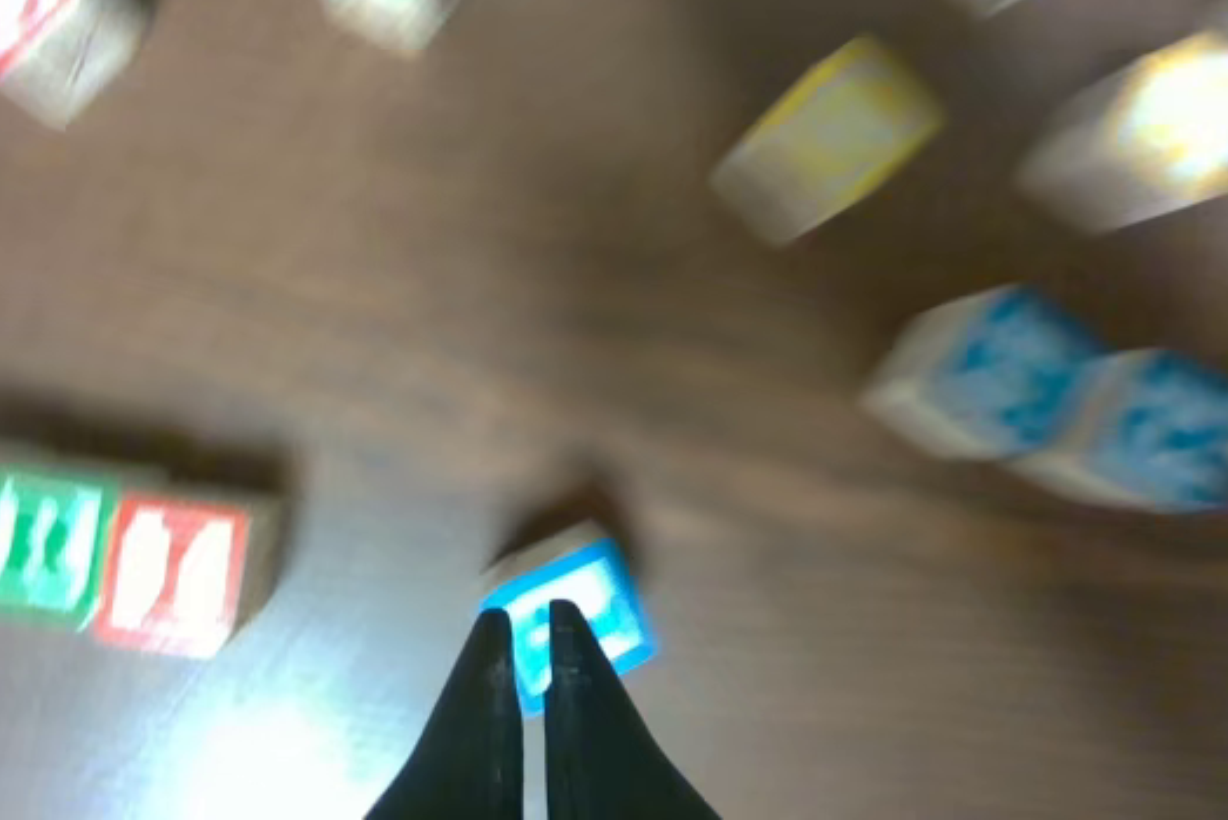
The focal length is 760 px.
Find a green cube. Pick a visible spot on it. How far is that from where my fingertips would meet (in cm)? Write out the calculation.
Where the fingertips would meet: at (507, 673), depth ≈ 9.5 cm
Green cube: at (50, 511), depth ≈ 17.1 cm
Ahead = object depth - fingertip depth = 17.1 - 9.5 = 7.6 cm
Right of the fingertips ≈ -10.3 cm
Down from the fingertips ≈ -0.8 cm
Distance = sqrt(ahead^2 + right^2 + down^2) = sqrt(7.6^2 + (-10.3)^2 + (-0.8)^2) = 12.8 cm
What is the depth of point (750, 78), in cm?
21.3
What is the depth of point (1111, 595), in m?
0.210
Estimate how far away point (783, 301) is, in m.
0.210
